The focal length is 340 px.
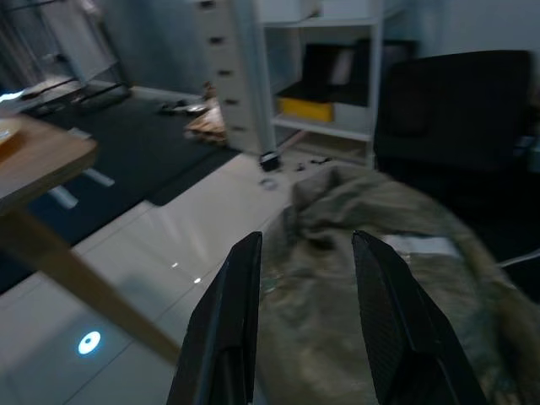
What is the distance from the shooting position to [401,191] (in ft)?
1.692

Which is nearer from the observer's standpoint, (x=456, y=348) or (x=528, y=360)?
(x=456, y=348)

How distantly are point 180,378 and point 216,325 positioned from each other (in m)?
0.012

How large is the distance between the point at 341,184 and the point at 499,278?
27.2cm

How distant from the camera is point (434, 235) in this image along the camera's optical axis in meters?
0.467

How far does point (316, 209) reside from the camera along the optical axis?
600 millimetres

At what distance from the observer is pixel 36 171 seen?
0.408 meters

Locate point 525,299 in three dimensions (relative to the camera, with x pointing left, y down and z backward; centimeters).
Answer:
(-34.7, 13.8, -46.0)

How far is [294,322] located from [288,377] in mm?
73

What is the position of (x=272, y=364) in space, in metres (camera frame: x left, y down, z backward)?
(-0.004, 0.238, -0.487)

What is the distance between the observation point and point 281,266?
58.8cm

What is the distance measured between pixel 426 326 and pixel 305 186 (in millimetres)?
566

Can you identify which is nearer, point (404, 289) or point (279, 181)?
point (404, 289)

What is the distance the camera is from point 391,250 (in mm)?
102

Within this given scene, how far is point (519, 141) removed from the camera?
3.108 ft

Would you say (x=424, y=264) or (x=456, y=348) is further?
(x=424, y=264)

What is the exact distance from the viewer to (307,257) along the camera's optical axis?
0.567 meters

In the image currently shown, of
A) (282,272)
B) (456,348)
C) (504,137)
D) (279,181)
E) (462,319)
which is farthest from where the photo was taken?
(279,181)

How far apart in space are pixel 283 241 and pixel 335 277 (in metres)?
0.158

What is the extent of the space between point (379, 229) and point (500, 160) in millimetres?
672

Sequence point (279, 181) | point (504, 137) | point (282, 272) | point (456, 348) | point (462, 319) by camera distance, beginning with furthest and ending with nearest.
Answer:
point (279, 181) → point (504, 137) → point (282, 272) → point (462, 319) → point (456, 348)

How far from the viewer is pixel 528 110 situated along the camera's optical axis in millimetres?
937

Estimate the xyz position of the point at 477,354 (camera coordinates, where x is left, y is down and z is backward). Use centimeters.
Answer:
(-24.6, 18.6, -40.2)
